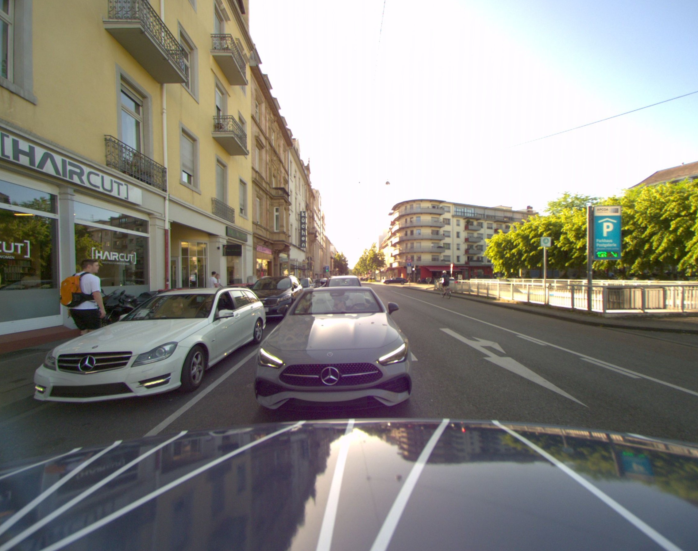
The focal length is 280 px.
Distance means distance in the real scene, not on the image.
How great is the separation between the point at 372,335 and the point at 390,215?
74.3m

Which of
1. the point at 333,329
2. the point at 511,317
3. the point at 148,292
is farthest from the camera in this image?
the point at 511,317

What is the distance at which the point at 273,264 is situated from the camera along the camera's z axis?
23.8 m

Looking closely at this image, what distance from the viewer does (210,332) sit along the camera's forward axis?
14.9 ft

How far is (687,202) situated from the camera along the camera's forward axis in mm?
16316

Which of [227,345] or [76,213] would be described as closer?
[227,345]

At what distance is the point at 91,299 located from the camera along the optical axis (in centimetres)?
492

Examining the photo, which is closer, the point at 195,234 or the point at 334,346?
the point at 334,346

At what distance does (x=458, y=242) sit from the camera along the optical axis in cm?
6478

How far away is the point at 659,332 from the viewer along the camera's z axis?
752 centimetres

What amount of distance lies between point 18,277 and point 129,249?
4.52 metres

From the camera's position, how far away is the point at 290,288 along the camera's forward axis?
1092cm

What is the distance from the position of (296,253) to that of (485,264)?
50.5 metres

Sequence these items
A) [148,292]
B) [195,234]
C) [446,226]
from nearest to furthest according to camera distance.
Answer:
[148,292] → [195,234] → [446,226]

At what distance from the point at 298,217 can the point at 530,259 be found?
88.8ft

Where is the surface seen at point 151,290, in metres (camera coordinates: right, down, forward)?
(-6.79, 0.52, 9.66)

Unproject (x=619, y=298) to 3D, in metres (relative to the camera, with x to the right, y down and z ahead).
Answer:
(9.25, 0.78, 9.42)

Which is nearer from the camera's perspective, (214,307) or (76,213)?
(214,307)

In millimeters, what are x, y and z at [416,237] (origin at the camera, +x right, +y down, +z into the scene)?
(14456, -8088, 60023)

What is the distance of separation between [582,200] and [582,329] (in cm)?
4353

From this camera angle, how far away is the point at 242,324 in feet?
18.9

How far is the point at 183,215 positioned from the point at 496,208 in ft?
242

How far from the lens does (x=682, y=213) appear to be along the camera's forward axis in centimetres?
1635
